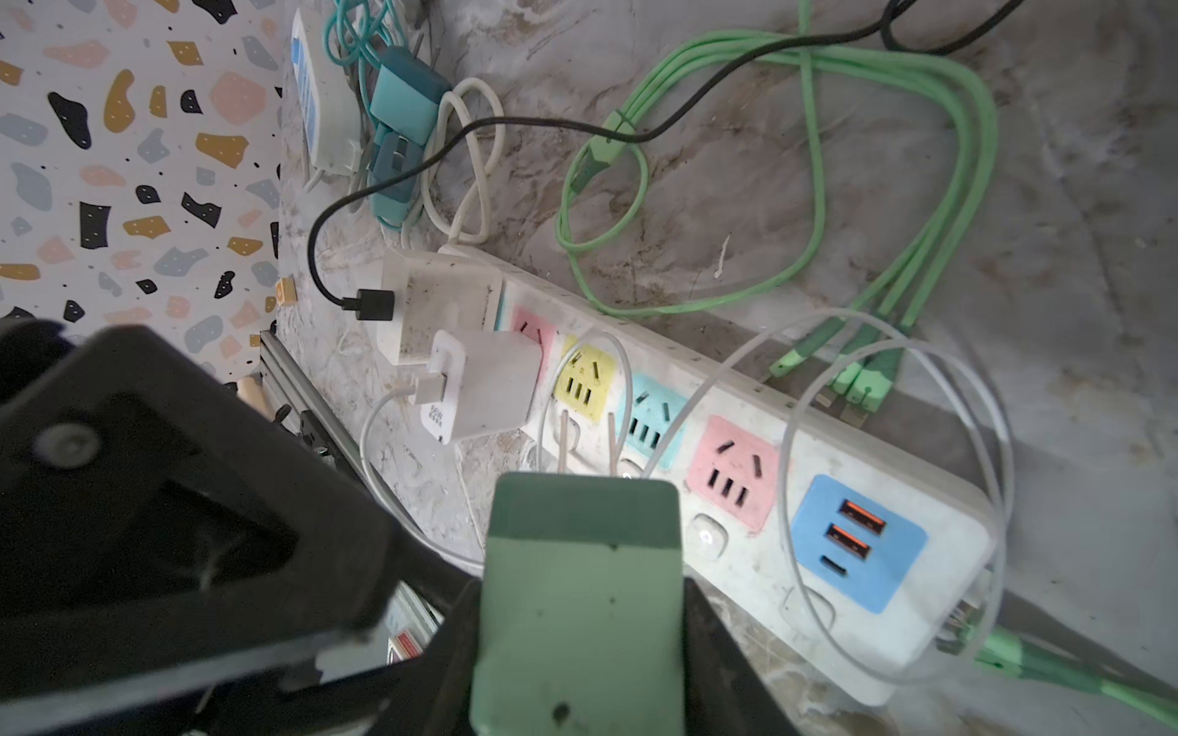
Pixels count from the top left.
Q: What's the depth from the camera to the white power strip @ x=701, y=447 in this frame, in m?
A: 0.174
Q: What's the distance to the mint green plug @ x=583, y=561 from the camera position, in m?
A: 0.079
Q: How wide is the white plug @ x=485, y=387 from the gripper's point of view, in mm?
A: 64
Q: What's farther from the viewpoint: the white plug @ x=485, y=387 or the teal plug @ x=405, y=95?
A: teal plug
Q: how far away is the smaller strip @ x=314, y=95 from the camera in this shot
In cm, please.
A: 30.8
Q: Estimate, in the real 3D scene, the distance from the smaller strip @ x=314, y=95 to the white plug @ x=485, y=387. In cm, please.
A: 27.0
